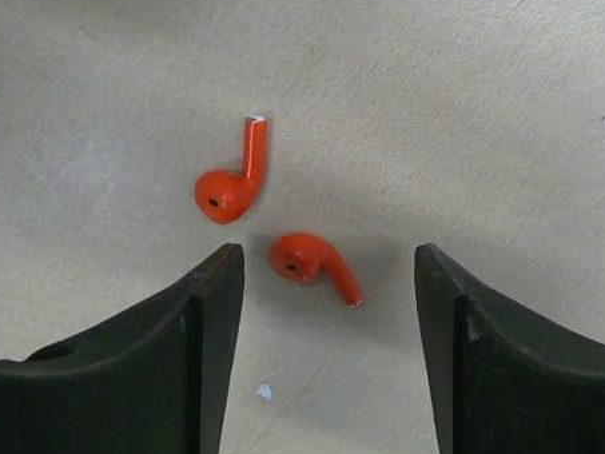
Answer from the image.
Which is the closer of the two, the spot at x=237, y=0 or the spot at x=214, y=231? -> The spot at x=237, y=0.
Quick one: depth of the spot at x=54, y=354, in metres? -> 0.076m.
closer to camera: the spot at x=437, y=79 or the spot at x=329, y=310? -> The spot at x=437, y=79.
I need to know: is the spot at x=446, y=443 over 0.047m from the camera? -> Yes.
